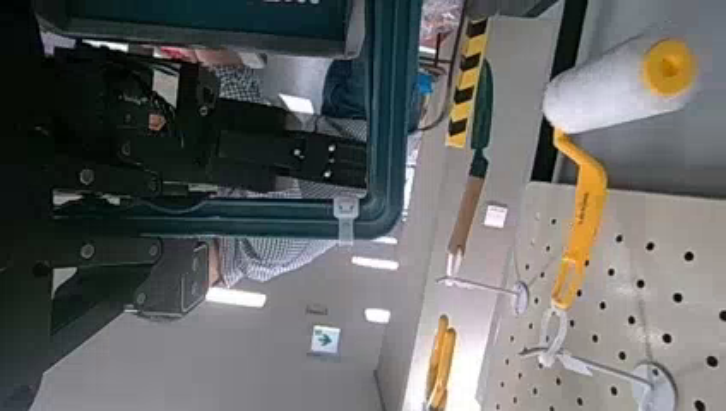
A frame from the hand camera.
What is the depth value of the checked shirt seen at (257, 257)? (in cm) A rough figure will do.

82 cm

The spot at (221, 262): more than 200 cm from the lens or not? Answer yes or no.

no

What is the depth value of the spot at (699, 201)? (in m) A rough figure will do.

0.25 m

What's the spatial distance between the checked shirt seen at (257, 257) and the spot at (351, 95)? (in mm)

526 mm

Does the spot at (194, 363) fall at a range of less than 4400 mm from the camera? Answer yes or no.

yes

